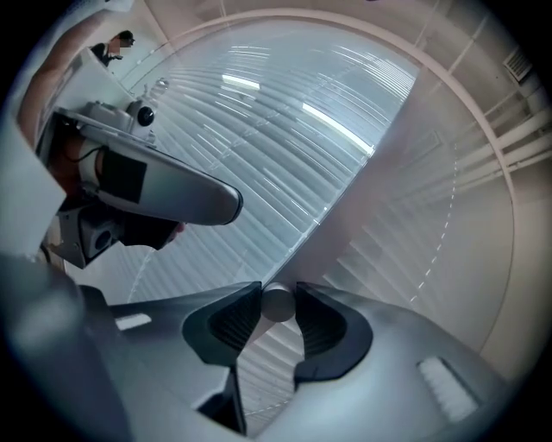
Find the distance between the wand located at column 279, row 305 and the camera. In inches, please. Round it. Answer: 4
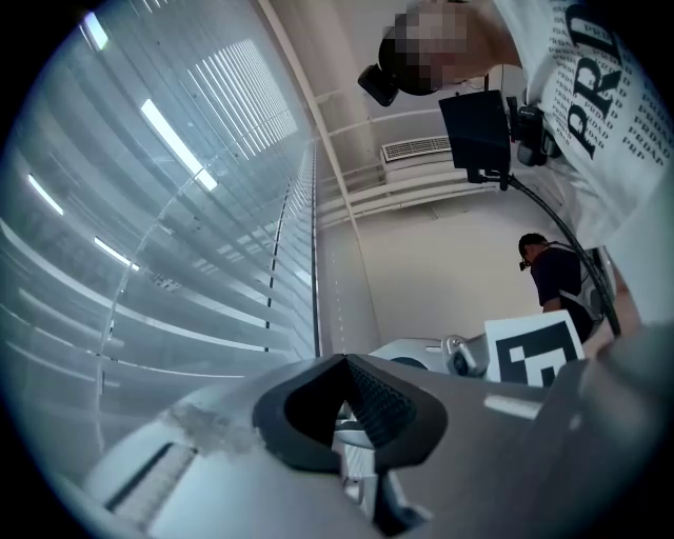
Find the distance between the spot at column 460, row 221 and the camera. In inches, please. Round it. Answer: 66
